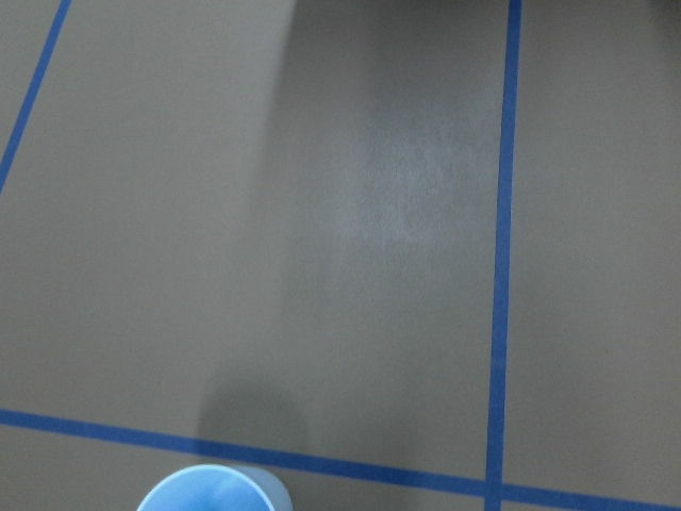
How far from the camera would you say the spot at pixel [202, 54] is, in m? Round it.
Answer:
around 0.42 metres
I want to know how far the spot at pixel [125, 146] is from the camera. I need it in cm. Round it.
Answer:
around 40 centimetres
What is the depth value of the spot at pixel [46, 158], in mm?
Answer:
around 402 millimetres
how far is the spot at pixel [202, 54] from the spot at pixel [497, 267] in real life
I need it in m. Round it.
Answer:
around 0.30 metres
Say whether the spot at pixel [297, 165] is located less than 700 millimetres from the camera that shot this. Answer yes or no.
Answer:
yes
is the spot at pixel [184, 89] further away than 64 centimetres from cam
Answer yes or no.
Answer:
no
